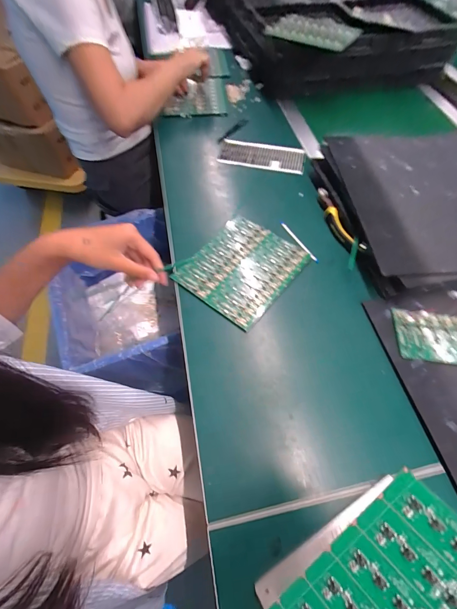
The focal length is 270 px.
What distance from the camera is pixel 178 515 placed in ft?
1.378

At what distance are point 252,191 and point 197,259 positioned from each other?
23.0 cm

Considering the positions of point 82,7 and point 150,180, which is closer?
point 82,7

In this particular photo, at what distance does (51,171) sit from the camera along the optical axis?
1.322m

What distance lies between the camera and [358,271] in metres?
0.450

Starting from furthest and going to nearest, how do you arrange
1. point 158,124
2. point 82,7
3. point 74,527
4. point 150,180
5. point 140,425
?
1. point 150,180
2. point 158,124
3. point 82,7
4. point 140,425
5. point 74,527

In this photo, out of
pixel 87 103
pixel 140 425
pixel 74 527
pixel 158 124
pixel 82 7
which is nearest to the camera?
pixel 74 527

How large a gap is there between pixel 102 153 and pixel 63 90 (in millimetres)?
136

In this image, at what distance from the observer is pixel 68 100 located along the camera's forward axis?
67.1 centimetres

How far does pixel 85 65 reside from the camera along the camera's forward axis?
22.52 inches

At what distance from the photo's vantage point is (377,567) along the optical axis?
133 millimetres

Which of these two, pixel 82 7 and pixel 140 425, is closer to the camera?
pixel 140 425

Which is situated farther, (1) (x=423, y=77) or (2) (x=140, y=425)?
(1) (x=423, y=77)

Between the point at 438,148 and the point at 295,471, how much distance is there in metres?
0.713

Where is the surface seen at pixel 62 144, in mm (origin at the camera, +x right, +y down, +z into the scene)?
(-687, -657, 1200)

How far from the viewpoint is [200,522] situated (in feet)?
1.362

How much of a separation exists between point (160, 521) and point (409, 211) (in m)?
0.700

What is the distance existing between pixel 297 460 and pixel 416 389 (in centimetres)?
19.8

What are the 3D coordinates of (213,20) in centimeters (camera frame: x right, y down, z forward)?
(-4.5, -90.1, 94.1)

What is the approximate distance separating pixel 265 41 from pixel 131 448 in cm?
91.4

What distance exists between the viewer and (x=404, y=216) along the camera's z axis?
0.493 meters

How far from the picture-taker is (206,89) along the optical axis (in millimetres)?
773

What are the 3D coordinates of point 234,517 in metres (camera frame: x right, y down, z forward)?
(0.008, 0.256, 0.295)
